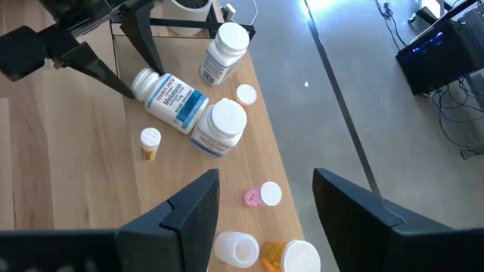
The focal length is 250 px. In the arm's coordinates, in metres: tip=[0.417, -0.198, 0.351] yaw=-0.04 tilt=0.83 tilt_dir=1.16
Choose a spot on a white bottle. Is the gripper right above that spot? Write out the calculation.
White bottle: at (175, 102)
Where the gripper would land: (174, 222)
Error right in the picture ≈ -0.036 m
Error up in the picture ≈ 0.117 m
Picture right, in the arm's axes = (cos(yaw), sin(yaw)) = (cos(-0.04), sin(-0.04)) = (0.999, -0.040)
Picture up, in the arm's axes = (-sin(yaw), cos(yaw)) = (0.040, 0.999)
Move = error right × picture right + error up × picture up = -0.036 × (0.999, -0.040) + 0.117 × (0.040, 0.999) = (-0.031, 0.118) m
Goal = tip + move = (0.417, -0.198) + (-0.031, 0.118) = (0.386, -0.080) m
Distance to move = √((-0.031)² + 0.118²) = 0.122 m
Lined up (within 0.02 m)? 0.122 ≥ 0.02, so no
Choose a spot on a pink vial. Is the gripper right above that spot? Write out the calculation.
Pink vial: at (265, 196)
Where the gripper would land: (174, 222)
Error right in the picture ≈ 0.069 m
Error up in the picture ≈ 0.019 m
Picture right, in the arm's axes = (cos(yaw), sin(yaw)) = (cos(-0.04), sin(-0.04)) = (0.999, -0.040)
Picture up, in the arm's axes = (-sin(yaw), cos(yaw)) = (0.040, 0.999)
Move = error right × picture right + error up × picture up = 0.069 × (0.999, -0.040) + 0.019 × (0.040, 0.999) = (0.070, 0.016) m
Goal = tip + move = (0.417, -0.198) + (0.070, 0.016) = (0.487, -0.182) m
Distance to move = √(0.070² + 0.016²) = 0.072 m
Lined up (within 0.02 m)? 0.072 ≥ 0.02, so no
